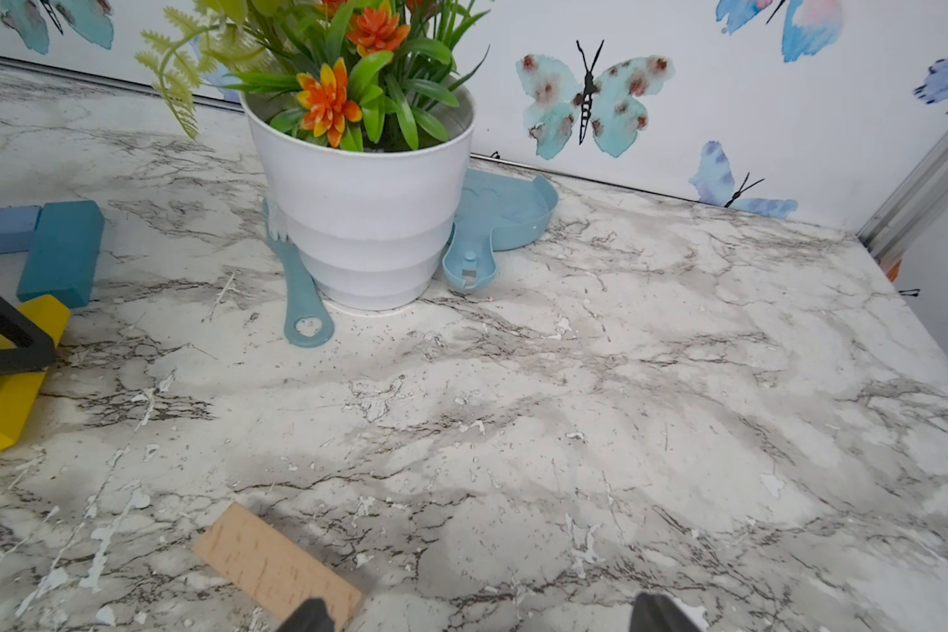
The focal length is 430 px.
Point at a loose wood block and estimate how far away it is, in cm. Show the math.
Position in the image: (278, 565)
Edges: (210, 527), (347, 626)
Size in pixels = sqrt((347 - 210)**2 + (626 - 527)**2) = 169 px
Real size ~ 7.5 cm
Distance from the camera = focal length * real size / size in pixels = 430 * 7.5 / 169 = 19.1 cm
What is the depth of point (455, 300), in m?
0.326
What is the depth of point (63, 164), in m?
0.353
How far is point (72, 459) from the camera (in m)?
0.218
